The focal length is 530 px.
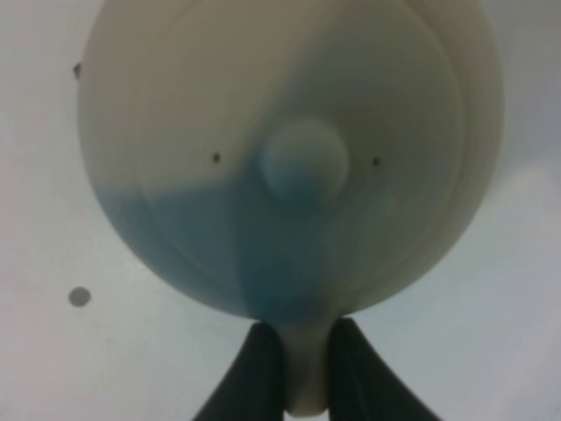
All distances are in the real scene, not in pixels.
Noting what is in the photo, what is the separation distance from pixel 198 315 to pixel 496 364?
0.113m

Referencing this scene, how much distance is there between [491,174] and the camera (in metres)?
0.177

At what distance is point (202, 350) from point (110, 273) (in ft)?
0.138

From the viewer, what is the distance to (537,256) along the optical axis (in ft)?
0.610

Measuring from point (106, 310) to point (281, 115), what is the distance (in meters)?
0.094

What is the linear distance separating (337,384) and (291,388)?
0.014 metres

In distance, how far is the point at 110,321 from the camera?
184mm

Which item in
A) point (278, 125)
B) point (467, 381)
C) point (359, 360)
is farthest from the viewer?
point (467, 381)

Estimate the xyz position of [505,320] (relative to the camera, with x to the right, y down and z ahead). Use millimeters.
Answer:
(83, 39, 195)

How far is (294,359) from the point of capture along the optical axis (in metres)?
0.109

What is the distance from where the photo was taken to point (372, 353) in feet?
0.315

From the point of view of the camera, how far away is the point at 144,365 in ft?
0.619

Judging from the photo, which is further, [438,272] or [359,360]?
[438,272]

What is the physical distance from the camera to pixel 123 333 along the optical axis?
0.185m

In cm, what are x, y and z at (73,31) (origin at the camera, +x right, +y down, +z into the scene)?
(-6.1, -5.4, 15.7)

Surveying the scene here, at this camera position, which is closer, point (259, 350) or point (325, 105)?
point (259, 350)

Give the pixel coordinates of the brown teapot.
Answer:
[298,158]

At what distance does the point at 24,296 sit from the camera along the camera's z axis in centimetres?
18.0
